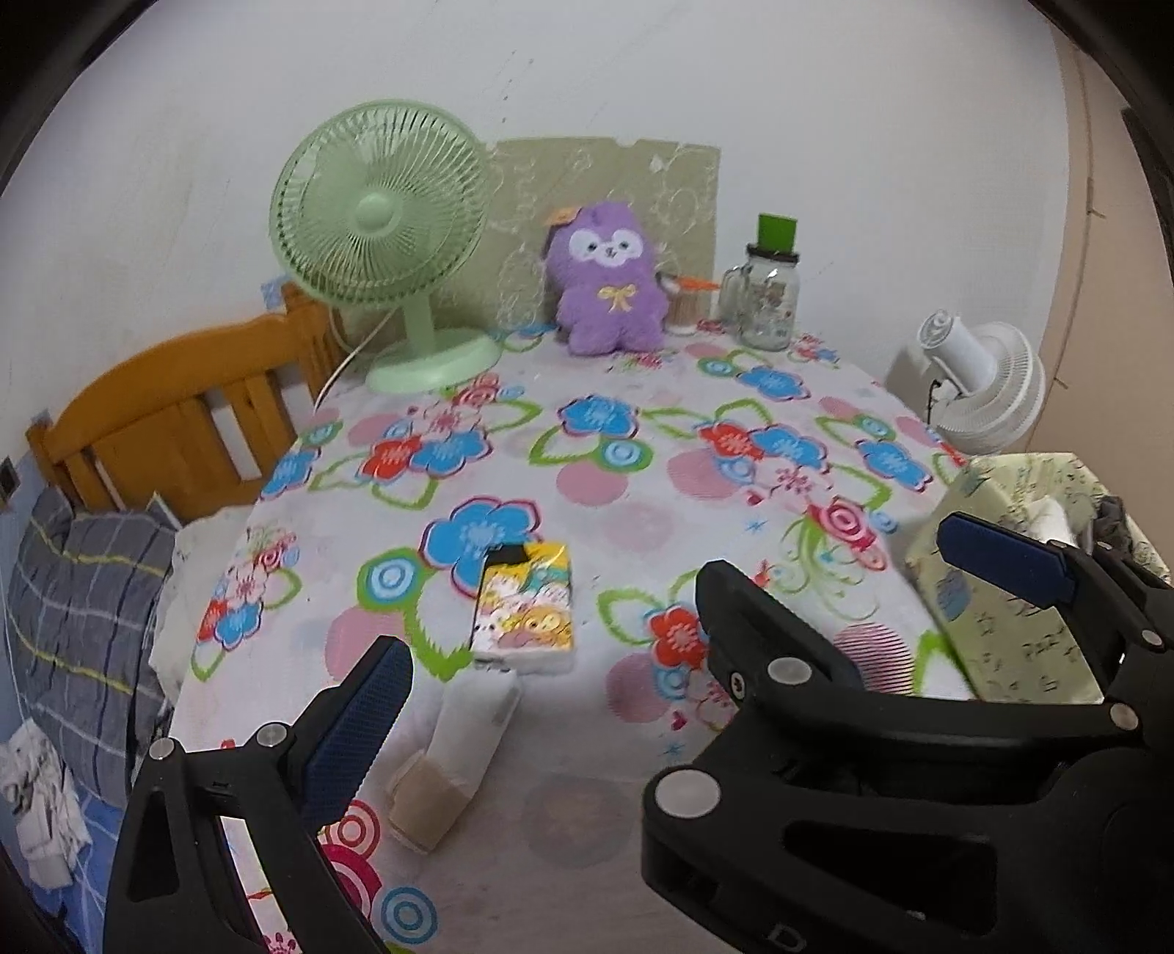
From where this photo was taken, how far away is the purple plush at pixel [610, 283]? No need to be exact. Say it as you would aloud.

nineteen inches

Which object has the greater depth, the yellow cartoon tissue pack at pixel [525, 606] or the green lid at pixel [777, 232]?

the green lid

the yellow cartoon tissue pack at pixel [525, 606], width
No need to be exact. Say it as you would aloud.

two inches

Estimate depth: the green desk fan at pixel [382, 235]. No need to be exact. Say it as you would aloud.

thirteen inches

